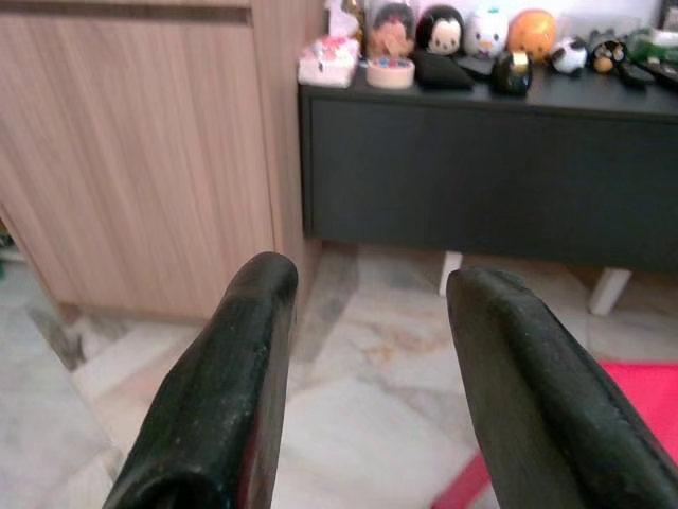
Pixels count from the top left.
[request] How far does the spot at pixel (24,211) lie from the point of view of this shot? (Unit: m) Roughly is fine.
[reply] I'd estimate 0.83 m.
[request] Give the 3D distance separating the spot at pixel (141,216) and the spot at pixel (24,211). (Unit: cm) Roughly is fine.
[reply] It comes to 24 cm.
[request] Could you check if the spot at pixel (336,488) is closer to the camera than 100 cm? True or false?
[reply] True.
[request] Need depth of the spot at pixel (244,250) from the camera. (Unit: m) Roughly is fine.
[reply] Roughly 0.82 m from the viewpoint.
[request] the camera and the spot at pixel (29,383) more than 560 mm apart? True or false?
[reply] True.
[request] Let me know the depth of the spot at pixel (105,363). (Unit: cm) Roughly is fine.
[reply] About 95 cm from the camera.
